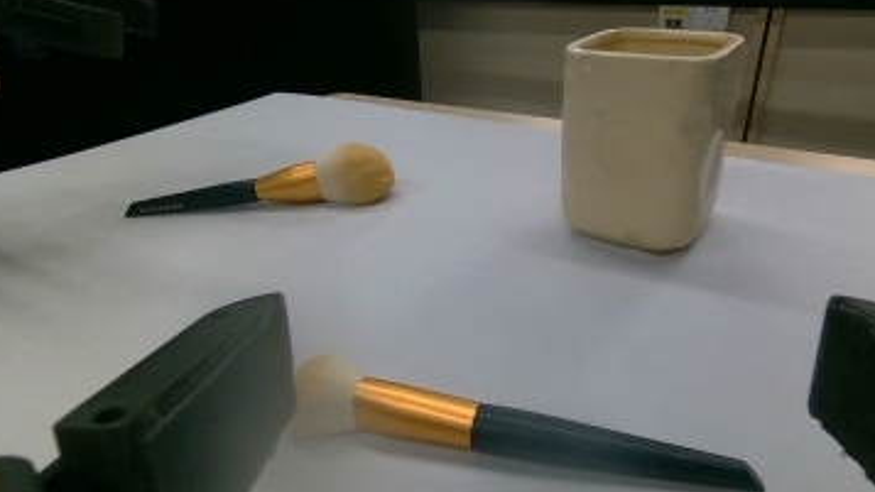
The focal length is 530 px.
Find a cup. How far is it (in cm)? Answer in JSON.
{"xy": [653, 79], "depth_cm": 25.5}
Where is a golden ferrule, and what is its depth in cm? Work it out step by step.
Pixel: (405, 412)
Endpoints: (352, 401), (470, 424)
Span in pixels = √((470 - 352)² + (424 - 401)²) = 120 px
True span ≈ 4.5 cm
Depth = focal length · true span / span in pixels = 530 · 4.5 / 120 = 19.9 cm
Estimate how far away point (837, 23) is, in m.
1.211
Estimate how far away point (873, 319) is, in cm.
7.9
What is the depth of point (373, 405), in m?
0.197
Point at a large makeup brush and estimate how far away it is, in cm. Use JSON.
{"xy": [349, 400], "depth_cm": 19.8}
